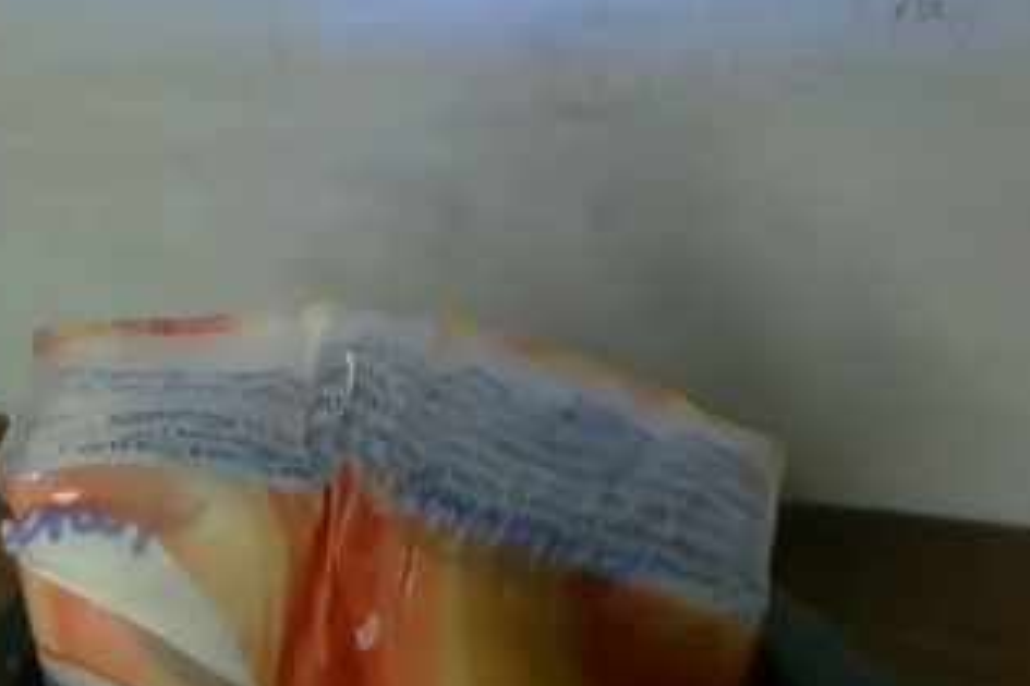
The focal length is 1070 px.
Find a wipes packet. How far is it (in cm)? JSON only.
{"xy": [390, 540], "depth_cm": 7.0}
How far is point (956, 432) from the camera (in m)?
0.214
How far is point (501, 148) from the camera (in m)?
0.190
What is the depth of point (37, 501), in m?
0.072
